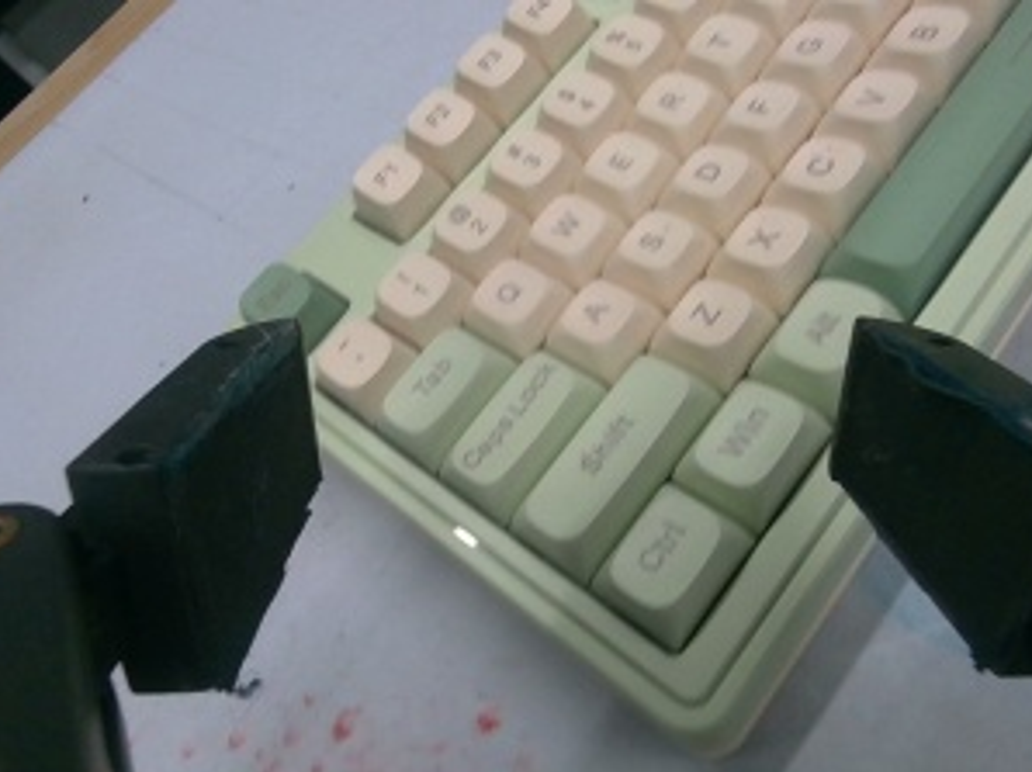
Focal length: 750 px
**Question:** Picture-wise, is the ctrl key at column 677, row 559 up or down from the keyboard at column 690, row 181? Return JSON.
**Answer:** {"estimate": "down"}

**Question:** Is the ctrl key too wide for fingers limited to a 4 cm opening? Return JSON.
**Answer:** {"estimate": false}

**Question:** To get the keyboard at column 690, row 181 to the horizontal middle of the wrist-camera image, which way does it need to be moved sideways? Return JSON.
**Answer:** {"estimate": "left"}

